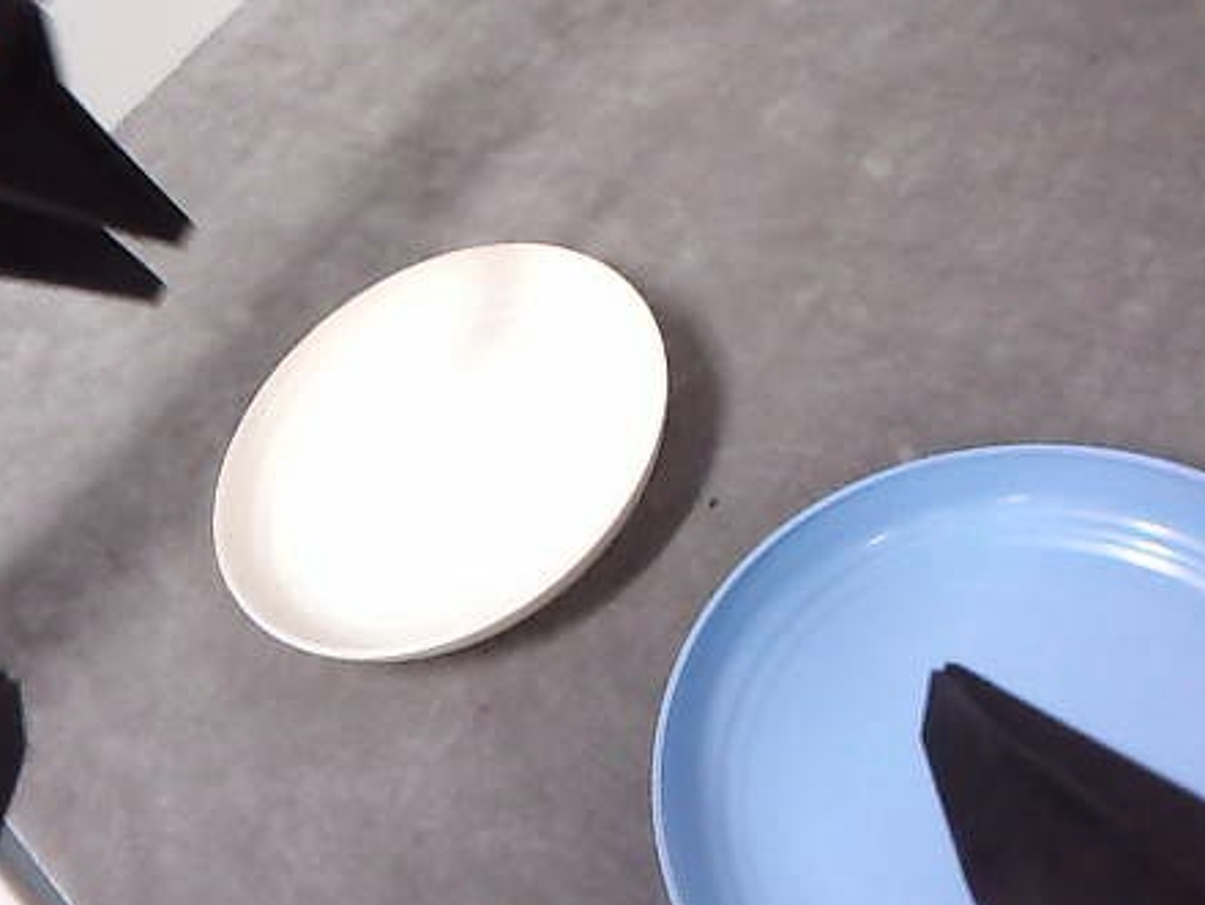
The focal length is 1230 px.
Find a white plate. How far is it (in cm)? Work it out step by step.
Position in the image: (449, 452)
Endpoints: (265, 634), (622, 276)
Apparent size = sqrt((622 - 265)^2 + (634 - 276)^2) = 506 px
Actual size: about 19.6 cm
Depth = focal length * actual size / apparent size = 1230 * 19.6 / 506 = 47.6 cm
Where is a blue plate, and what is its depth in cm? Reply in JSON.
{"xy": [856, 704], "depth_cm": 36.8}
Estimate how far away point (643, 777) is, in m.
0.39
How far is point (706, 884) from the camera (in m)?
0.35
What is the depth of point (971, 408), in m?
0.42
